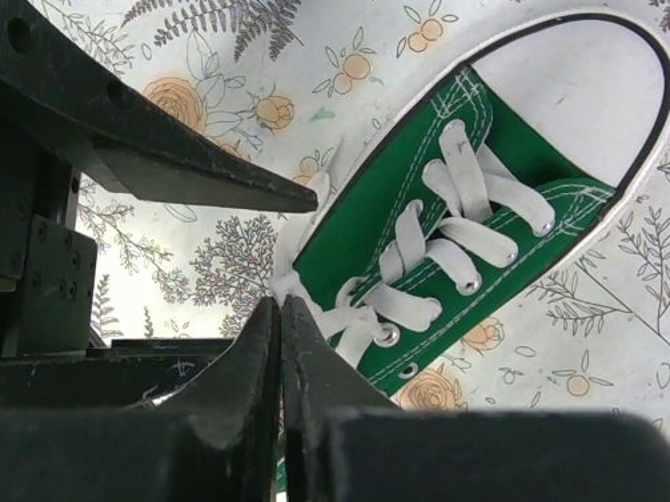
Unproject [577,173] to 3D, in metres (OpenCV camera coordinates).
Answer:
(0.086, -0.028, 0.214)

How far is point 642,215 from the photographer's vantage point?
25.1cm

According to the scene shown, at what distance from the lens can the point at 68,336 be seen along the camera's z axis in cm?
17.6

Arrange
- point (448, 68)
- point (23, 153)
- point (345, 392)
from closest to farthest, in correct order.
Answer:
point (345, 392) < point (23, 153) < point (448, 68)

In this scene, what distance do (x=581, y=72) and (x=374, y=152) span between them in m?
0.082

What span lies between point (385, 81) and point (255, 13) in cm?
7.3

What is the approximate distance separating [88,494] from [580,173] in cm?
21.3

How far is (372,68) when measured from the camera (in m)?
0.268

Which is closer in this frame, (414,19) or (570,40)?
(570,40)

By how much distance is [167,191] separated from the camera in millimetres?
183

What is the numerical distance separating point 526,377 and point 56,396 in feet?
0.669

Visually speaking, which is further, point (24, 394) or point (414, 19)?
point (414, 19)

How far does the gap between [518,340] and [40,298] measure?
0.199 meters

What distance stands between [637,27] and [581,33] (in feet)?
0.063

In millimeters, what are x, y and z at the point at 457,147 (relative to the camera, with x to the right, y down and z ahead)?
(44, -38, 213)

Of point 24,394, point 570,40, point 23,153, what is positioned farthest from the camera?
point 570,40

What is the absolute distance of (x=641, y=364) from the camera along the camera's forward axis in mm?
257

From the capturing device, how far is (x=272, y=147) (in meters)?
0.280

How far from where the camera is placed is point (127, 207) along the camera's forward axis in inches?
11.74

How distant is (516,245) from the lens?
208mm

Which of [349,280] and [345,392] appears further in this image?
[349,280]

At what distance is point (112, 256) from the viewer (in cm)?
30.2

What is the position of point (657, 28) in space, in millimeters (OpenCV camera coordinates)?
(131, -91, 244)
